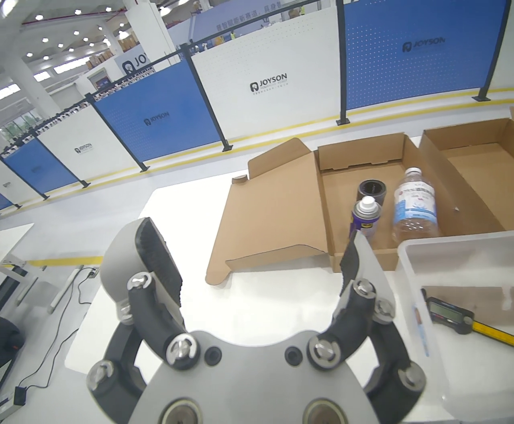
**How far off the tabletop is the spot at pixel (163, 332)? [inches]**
11.8 inches.

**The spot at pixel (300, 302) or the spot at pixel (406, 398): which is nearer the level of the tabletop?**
The spot at pixel (300, 302).

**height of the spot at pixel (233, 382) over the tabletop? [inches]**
11.8 inches.

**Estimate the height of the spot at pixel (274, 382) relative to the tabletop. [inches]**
11.6 inches.

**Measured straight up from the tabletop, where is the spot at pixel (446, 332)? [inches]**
0.0 inches.

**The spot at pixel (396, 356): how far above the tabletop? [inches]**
10.5 inches.

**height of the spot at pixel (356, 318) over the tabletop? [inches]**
10.9 inches.

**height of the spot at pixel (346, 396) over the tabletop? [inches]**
11.5 inches.

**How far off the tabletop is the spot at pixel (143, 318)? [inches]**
11.9 inches.

